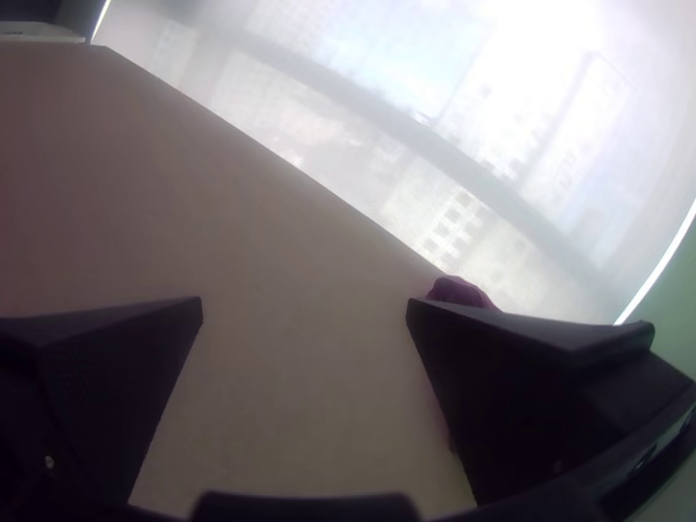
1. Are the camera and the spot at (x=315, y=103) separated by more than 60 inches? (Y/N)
N
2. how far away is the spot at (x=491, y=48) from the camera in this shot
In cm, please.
approximately 51.5 centimetres
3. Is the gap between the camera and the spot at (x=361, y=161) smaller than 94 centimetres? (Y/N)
Y
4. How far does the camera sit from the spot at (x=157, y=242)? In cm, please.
approximately 24.4 centimetres
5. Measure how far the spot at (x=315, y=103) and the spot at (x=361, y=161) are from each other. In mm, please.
approximately 162 millimetres
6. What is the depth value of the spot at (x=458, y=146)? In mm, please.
approximately 603 millimetres
